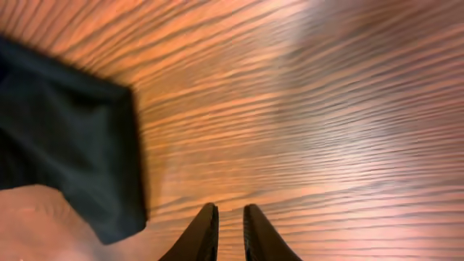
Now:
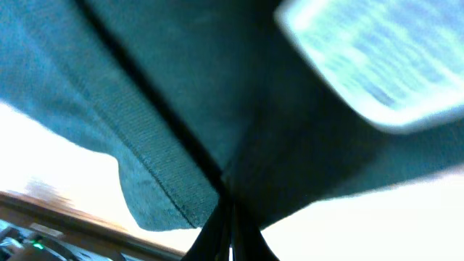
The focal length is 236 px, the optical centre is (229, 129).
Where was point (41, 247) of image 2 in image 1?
out of view
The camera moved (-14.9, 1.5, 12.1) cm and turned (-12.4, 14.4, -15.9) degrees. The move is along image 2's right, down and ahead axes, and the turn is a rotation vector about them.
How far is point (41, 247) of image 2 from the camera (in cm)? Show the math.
Match in image 1: out of view, so can't triangulate
Depth ≈ 25.8 cm
